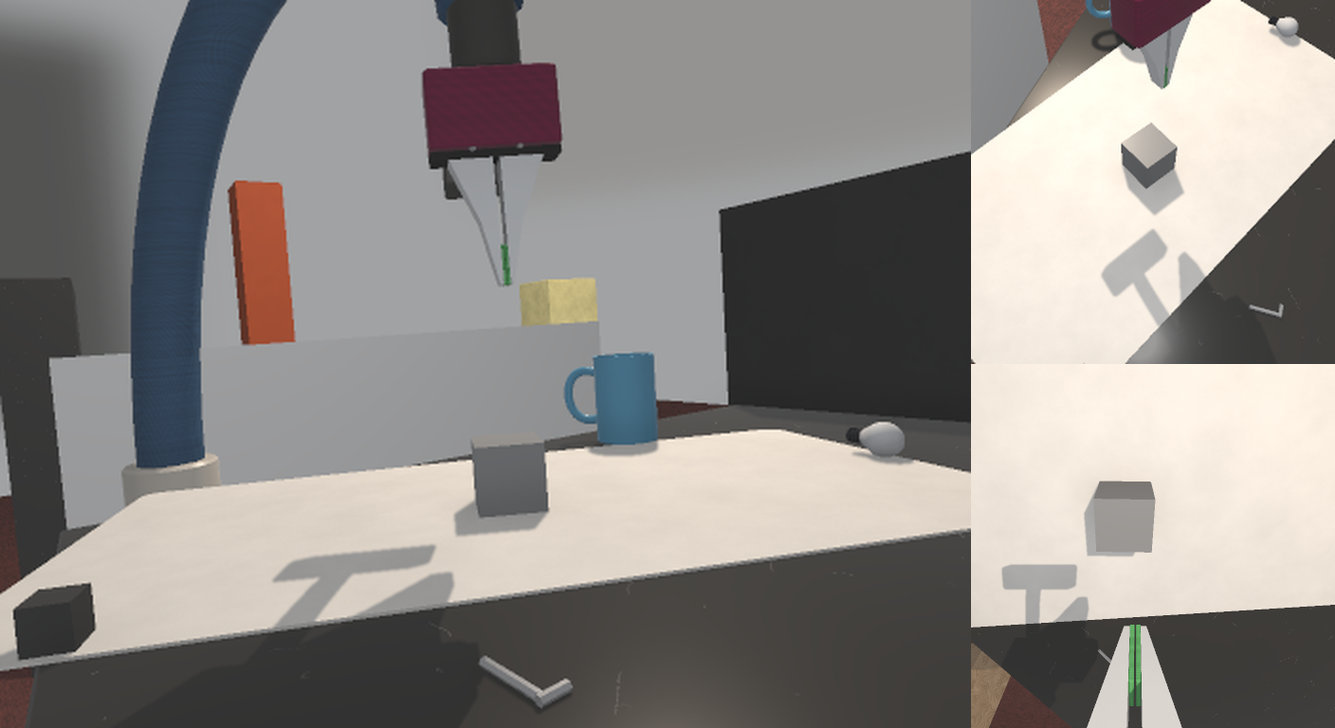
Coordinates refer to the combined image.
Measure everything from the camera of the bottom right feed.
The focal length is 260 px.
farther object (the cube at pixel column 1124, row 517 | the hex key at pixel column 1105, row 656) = the hex key
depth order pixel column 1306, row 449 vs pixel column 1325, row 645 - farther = pixel column 1325, row 645
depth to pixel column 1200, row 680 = 0.426 m
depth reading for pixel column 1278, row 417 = 0.239 m
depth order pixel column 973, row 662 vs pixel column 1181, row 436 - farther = pixel column 973, row 662
